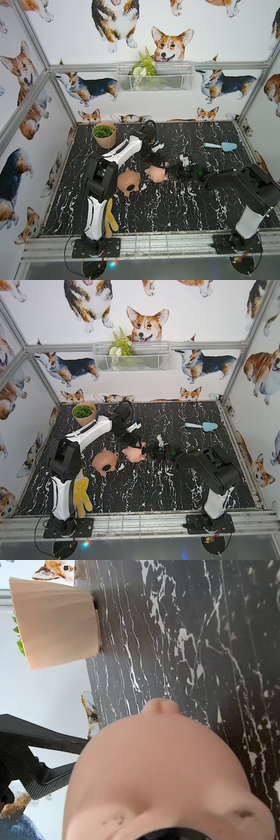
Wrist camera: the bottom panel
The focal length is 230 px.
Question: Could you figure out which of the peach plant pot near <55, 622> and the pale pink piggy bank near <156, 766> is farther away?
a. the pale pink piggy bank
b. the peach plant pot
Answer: b. the peach plant pot

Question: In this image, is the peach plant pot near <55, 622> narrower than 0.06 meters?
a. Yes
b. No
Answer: b. No

